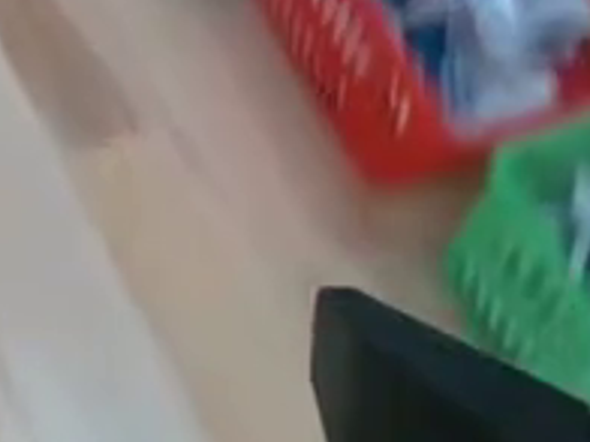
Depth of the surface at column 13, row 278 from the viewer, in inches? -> approx. 11 in
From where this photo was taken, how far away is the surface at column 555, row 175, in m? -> approx. 0.32 m
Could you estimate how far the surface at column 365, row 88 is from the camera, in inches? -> approx. 12 in
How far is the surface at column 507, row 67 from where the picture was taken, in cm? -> approx. 34 cm
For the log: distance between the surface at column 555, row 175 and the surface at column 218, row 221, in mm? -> approx. 100 mm
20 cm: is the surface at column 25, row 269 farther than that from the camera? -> yep
